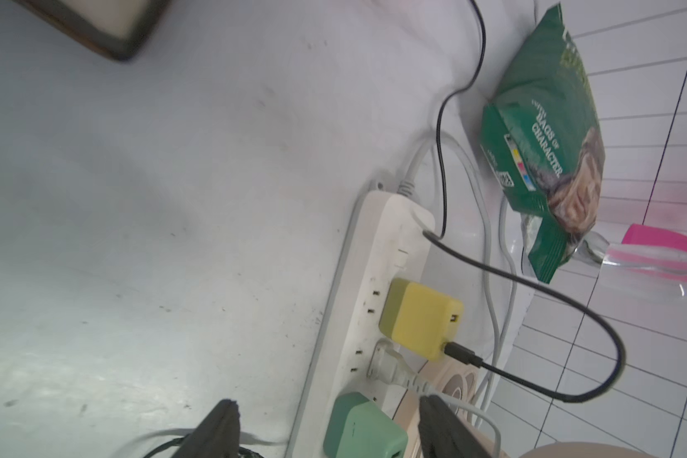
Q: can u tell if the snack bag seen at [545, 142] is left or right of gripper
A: Right.
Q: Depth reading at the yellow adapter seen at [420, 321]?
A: Approx. 0.196 m.
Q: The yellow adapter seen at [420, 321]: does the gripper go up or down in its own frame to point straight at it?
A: Down.
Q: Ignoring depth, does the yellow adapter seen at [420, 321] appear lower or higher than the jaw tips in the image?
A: Higher.
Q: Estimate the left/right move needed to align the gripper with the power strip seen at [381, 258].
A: Right 0.049 m.
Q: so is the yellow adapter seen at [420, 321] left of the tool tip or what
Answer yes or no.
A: No.
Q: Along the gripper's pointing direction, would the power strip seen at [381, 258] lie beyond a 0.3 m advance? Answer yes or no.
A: No.
